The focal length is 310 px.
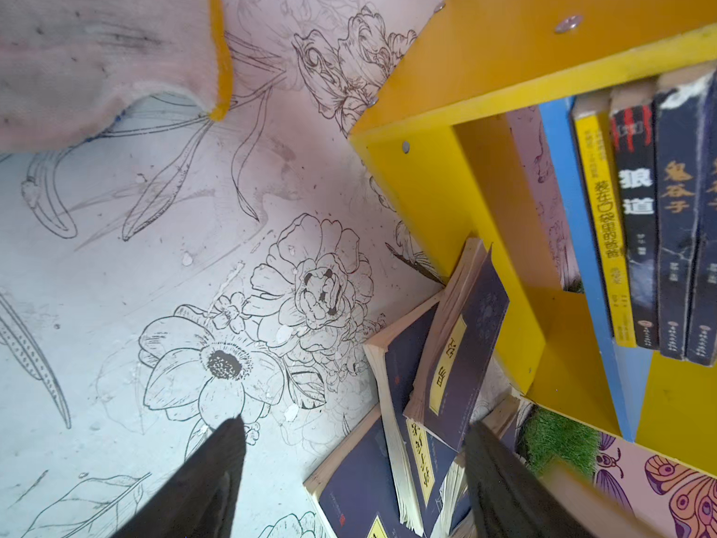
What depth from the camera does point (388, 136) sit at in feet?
0.712

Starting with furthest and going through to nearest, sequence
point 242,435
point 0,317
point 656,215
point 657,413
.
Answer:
point 657,413 > point 656,215 > point 0,317 > point 242,435

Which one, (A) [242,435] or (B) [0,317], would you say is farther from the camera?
(B) [0,317]

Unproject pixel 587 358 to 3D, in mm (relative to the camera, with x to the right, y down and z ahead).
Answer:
(355, 130, 494)

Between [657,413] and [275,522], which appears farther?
[657,413]

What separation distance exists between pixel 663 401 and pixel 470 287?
1.172 feet

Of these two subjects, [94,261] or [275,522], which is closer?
[94,261]

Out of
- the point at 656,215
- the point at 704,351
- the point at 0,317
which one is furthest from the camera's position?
the point at 704,351

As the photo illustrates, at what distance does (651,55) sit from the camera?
4.57 inches

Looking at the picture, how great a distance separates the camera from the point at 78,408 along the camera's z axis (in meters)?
0.150

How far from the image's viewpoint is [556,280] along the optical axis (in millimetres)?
558

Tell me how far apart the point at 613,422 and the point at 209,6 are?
603 mm

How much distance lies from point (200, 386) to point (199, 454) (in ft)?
0.420

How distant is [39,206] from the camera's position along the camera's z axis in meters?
0.133

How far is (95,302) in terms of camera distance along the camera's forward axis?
15.0 centimetres

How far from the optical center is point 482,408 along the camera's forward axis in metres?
0.437

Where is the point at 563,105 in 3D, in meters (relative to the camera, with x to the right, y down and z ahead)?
(0.094, -0.070, 0.143)

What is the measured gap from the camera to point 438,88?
0.639ft

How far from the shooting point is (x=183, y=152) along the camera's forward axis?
0.548 feet

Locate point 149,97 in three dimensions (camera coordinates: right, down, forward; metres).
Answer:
(-0.105, -0.081, 0.155)

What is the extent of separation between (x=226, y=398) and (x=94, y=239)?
0.110 metres

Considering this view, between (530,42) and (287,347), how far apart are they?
224 millimetres

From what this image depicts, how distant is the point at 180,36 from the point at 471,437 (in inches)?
8.15
